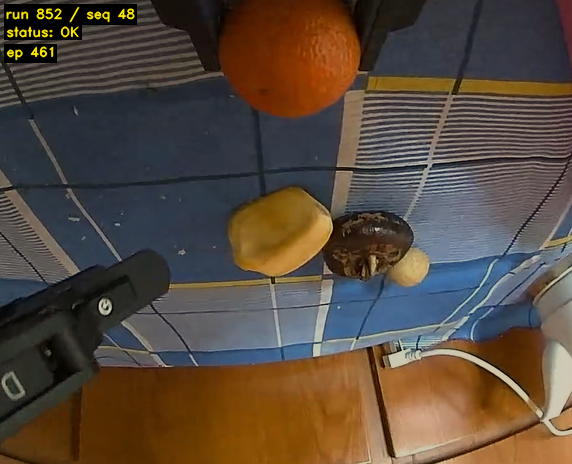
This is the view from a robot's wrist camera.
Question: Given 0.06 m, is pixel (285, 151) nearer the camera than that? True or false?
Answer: False

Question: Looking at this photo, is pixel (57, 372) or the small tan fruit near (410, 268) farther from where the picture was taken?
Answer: The small tan fruit near (410, 268)

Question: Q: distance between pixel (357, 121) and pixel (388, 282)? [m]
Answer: Approximately 0.163 m

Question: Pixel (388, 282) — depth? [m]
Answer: Approximately 0.278 m

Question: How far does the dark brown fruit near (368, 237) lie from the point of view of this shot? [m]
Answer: Approximately 0.190 m

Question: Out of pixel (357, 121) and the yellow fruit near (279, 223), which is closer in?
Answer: Pixel (357, 121)

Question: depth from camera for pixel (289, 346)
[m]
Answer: Approximately 0.390 m

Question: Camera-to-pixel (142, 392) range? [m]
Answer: Approximately 0.443 m

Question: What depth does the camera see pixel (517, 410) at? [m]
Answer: Approximately 0.399 m

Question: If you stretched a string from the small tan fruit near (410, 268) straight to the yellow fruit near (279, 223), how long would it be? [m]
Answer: Approximately 0.096 m

